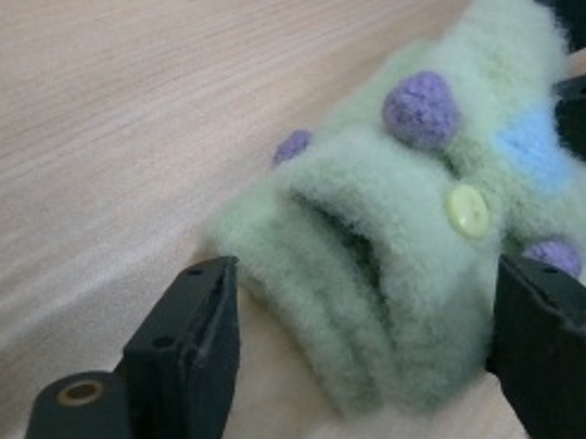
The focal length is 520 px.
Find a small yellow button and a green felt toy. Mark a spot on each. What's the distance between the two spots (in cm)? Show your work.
Small yellow button: at (468, 214), depth ≈ 10.7 cm
Green felt toy: at (432, 181), depth ≈ 10.8 cm
Gap in the image plane ≈ 1.0 cm
Depth gap = 10.8 - 10.7 = 0.1 cm
Total distance = √(gap in the image plane² + depth gap²) = √(1.0² + 0.1²) = 1.0 cm
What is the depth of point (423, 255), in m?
0.098
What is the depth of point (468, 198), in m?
0.110
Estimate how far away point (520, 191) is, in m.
0.113
